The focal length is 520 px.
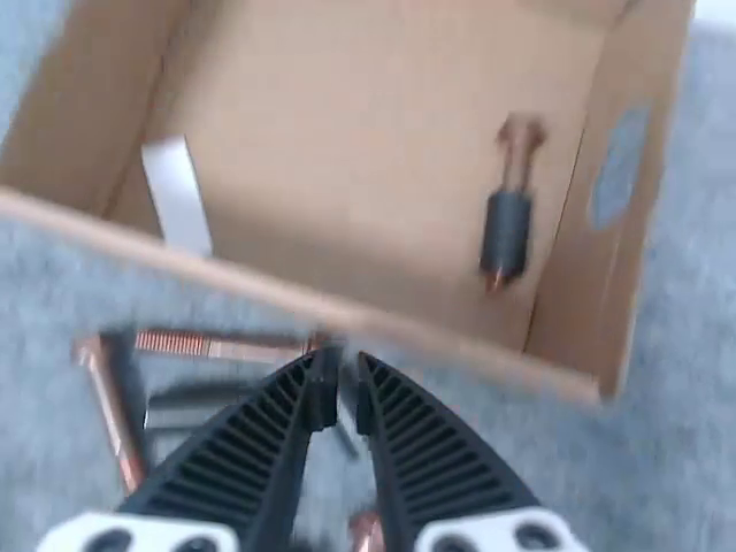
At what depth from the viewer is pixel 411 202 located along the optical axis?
0.228 meters

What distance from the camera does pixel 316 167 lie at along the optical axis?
0.227 metres

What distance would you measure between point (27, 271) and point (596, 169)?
23.7cm

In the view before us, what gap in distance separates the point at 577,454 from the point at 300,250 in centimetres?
14.3

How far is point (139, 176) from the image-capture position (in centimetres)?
21.7

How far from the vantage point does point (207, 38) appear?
0.759ft

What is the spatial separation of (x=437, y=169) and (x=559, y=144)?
0.060 metres

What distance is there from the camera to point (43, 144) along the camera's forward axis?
0.535 ft

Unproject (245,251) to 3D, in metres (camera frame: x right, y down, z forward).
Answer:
(-0.056, -0.010, 0.216)

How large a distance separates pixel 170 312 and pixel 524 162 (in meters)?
0.162

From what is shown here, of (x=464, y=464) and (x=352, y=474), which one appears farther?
(x=352, y=474)

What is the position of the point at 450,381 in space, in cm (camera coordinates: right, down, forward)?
(3.0, 4.4, 21.6)

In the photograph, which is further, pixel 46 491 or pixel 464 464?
pixel 46 491

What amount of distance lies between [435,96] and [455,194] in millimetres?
49

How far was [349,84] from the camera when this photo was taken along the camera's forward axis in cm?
23.6

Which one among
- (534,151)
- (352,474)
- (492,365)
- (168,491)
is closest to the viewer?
(168,491)

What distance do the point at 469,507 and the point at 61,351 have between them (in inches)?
7.24

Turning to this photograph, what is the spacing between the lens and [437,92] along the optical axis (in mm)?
240

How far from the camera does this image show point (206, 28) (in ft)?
0.760

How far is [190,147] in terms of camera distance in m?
0.222

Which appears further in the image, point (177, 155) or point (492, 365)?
point (177, 155)

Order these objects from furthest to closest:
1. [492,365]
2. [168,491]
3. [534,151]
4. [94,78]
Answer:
1. [534,151]
2. [94,78]
3. [492,365]
4. [168,491]

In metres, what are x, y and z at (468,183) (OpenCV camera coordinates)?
(0.040, -0.042, 0.233)
